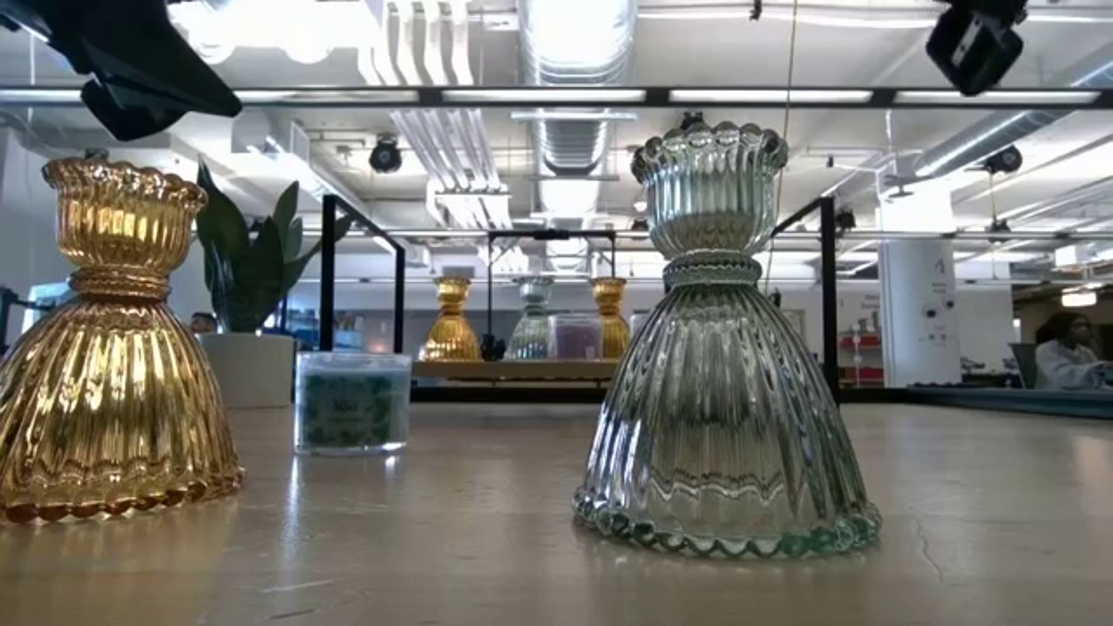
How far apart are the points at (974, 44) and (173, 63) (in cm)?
54.3
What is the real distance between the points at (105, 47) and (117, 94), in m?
0.045
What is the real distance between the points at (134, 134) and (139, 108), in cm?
2.6
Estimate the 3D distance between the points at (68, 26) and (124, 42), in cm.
4.8
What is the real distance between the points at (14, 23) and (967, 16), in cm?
64.9
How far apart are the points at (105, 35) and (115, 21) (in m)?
0.010
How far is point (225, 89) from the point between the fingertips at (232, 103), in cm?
0.9
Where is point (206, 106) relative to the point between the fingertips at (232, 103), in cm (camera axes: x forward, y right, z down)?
-0.2, -1.6, 0.3
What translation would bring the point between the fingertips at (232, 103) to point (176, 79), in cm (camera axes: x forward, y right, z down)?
-2.1, -2.2, -0.7
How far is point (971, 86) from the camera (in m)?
0.415
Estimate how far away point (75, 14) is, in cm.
33.0
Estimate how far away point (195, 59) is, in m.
0.355
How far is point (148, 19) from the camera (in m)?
0.347
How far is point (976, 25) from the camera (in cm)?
40.2
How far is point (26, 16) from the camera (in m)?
0.336
